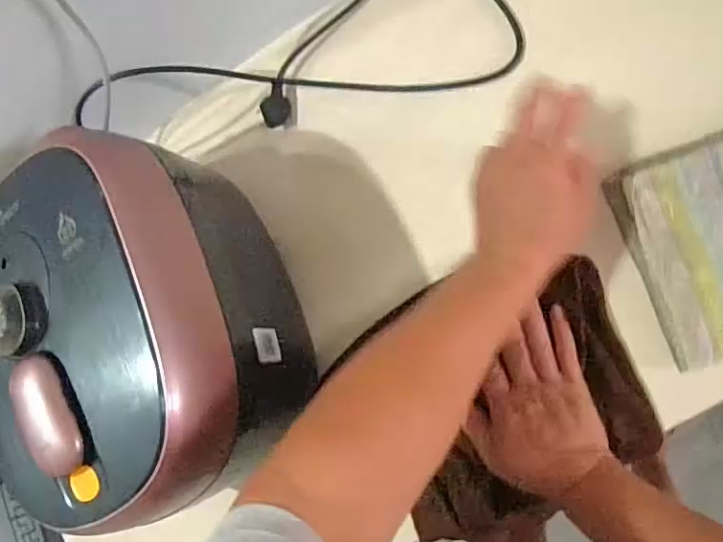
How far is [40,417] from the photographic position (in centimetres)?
37.9

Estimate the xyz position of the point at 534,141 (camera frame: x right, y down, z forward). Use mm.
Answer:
(133, -103, 441)

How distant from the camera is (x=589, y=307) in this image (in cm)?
48.3

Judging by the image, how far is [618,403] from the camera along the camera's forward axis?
0.470 metres

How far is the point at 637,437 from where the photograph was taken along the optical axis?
464 millimetres

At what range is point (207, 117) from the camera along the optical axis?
669 millimetres

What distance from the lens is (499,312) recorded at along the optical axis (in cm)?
41.9

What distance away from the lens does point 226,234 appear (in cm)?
55.2

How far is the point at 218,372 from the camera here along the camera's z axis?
39.6cm

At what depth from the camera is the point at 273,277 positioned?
1.811ft
